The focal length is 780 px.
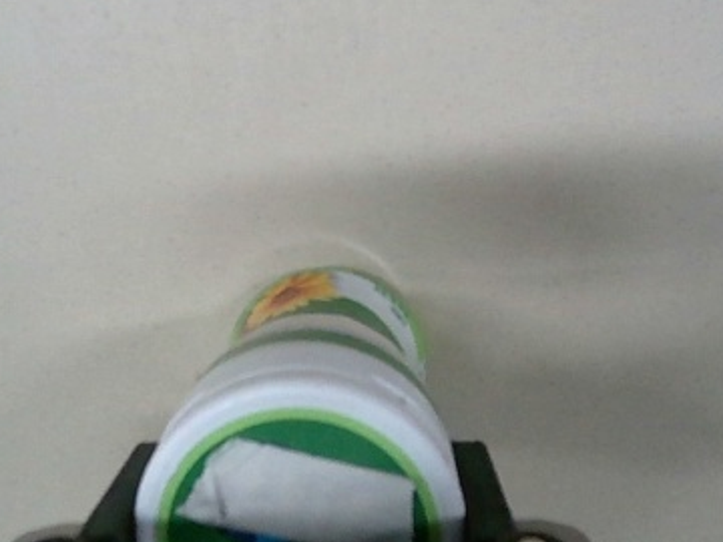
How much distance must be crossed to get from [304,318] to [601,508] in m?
0.117

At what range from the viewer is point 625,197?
201 millimetres

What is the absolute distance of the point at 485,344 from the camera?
212mm

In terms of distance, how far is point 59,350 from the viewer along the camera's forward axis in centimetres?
21.6

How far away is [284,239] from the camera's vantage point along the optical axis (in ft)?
0.677

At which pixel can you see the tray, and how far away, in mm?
[675,83], 194 mm

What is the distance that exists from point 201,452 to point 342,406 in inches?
0.91

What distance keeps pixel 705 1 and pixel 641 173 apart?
0.151 feet

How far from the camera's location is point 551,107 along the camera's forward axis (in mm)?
196

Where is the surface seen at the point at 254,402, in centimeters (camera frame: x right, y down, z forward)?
(-1.7, 2.0, 12.2)

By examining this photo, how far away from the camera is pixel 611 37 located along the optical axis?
0.191 m

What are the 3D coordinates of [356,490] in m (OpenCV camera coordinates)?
(-0.001, 0.034, 0.123)

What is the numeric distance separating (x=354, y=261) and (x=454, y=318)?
1.22 inches

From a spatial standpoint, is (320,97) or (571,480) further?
(571,480)

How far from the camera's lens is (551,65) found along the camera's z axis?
193 mm

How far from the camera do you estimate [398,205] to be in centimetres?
20.3

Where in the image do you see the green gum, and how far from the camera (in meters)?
(308,514), 0.124 meters

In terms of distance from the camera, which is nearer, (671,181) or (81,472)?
(671,181)

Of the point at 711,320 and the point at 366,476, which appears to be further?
the point at 711,320
